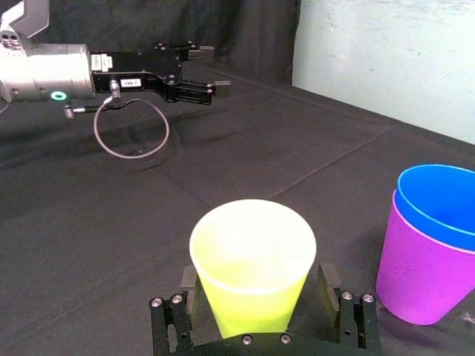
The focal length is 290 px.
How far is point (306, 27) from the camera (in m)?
0.841
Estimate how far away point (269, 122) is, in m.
0.465
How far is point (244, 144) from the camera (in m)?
0.404
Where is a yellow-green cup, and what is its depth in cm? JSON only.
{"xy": [253, 248], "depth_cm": 18.0}
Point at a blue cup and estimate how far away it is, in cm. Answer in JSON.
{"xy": [434, 193], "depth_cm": 19.3}
